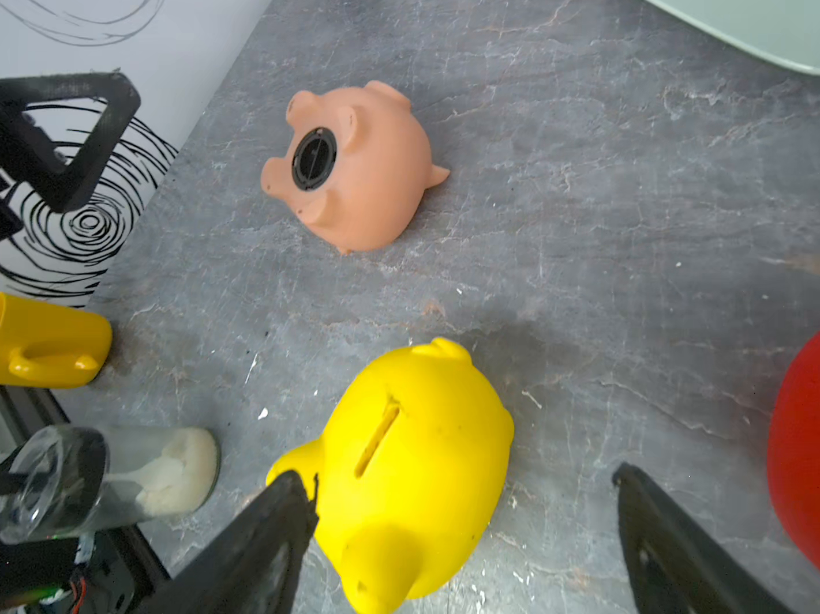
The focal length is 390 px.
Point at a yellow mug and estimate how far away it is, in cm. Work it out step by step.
Pixel: (23, 341)
Edge pixels: (25, 385), (36, 300)
Span in pixels = √((36 - 25)² + (385 - 300)²) = 86 px
Actual span ≈ 8.0 cm
Distance from the camera = focal length × actual span / span in pixels = 390 × 8.0 / 86 = 36.3 cm
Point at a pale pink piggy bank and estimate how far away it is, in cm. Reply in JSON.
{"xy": [354, 175], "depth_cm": 25.7}
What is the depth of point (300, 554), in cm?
9.2
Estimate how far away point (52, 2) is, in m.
0.46
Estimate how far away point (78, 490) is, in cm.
24.9
